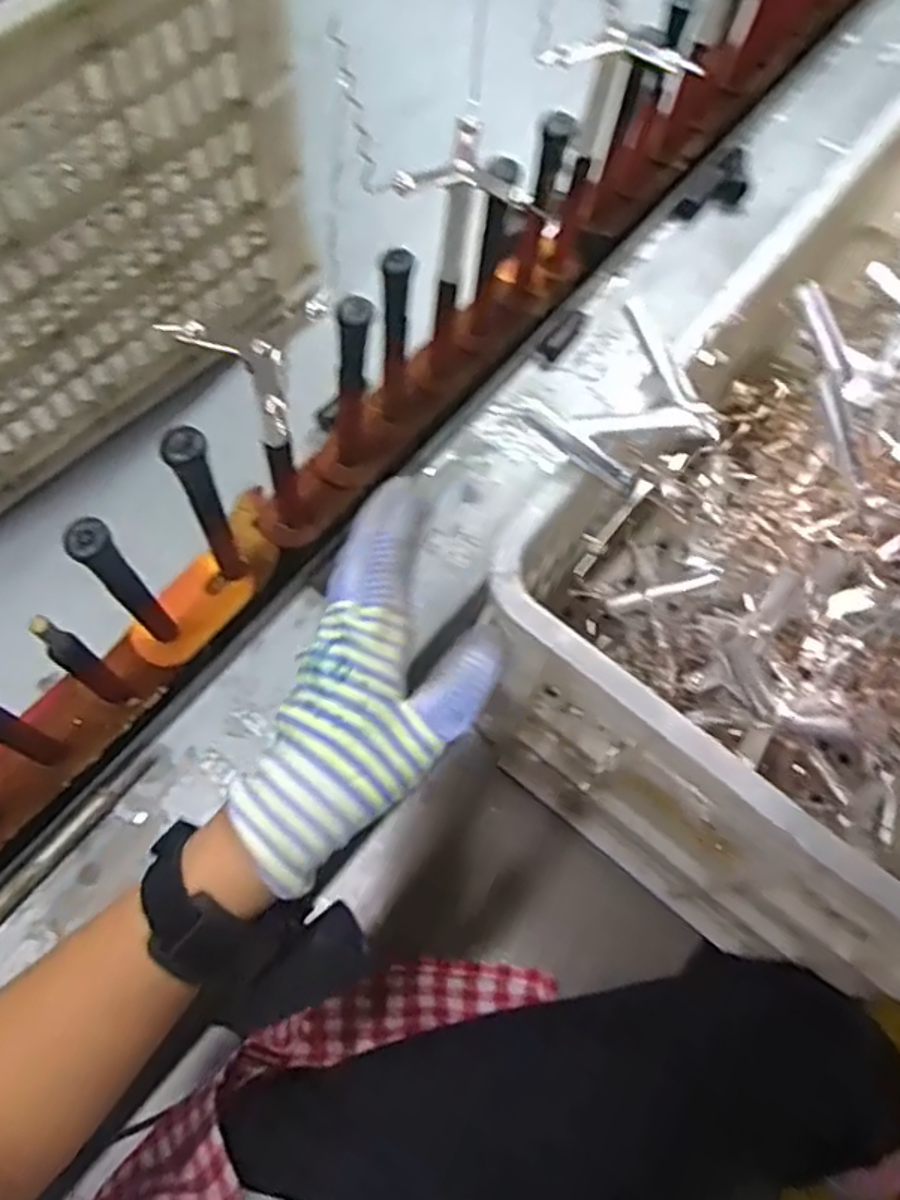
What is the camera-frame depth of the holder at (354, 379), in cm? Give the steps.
Edge pixels: (355, 295), (351, 464)
True size across the view ≈ 10.4 cm
Size in pixels = √((355 − 351)² + (464 − 295)²) = 169 px
Focal length ≈ 850 px
Distance = focal length × true size / size in pixels = 850 × 10.4 / 169 = 52.3 cm
